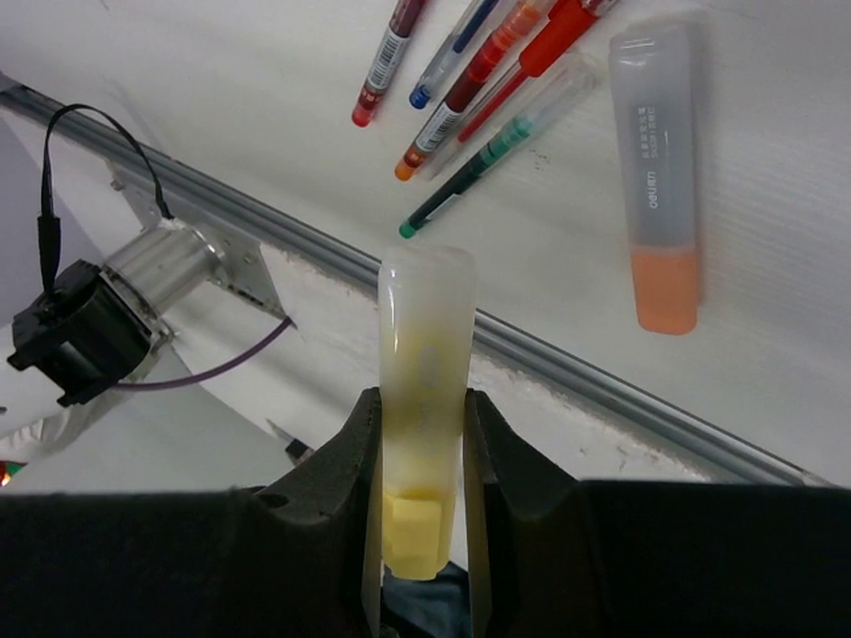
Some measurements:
Question: Is the breadth of the marker at (658, 174) smaller than 1cm? Return a boolean.
Answer: false

Question: Roughly how long would you say the marker at (658, 174) is in cm? Answer in a sentence.
Answer: My estimate is 11.4cm.

